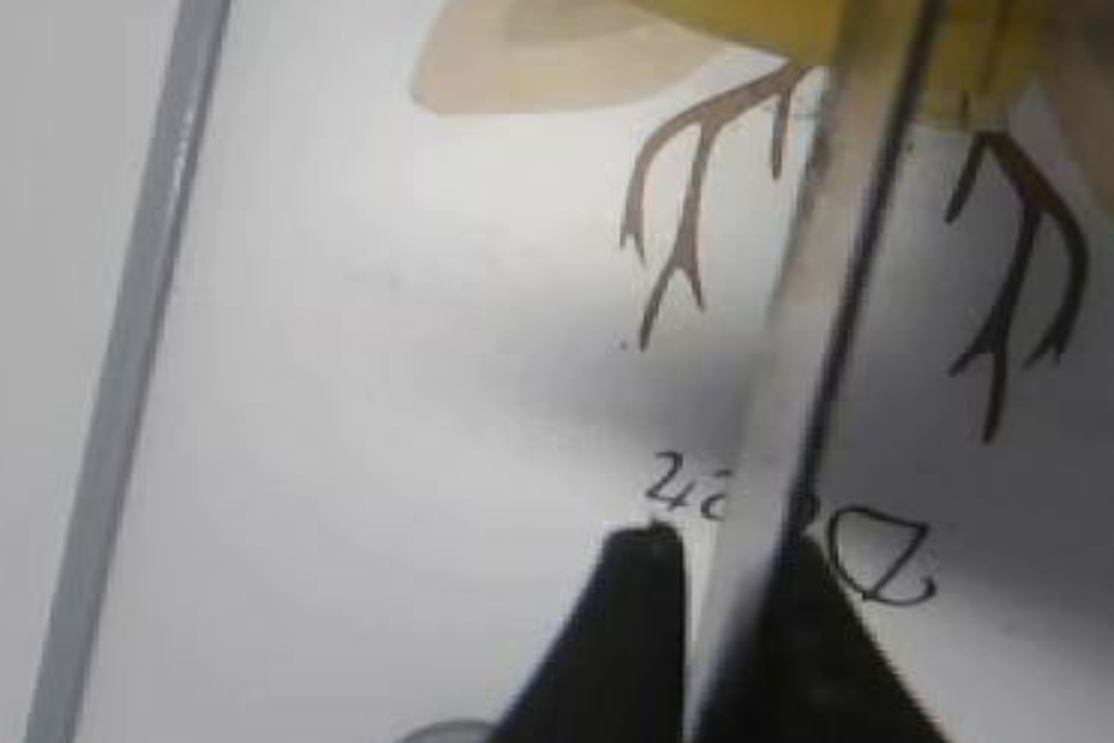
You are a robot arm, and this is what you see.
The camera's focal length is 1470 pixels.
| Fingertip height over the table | 3.9 inches |
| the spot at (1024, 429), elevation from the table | 0.0 inches |
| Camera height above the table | 8.4 inches |
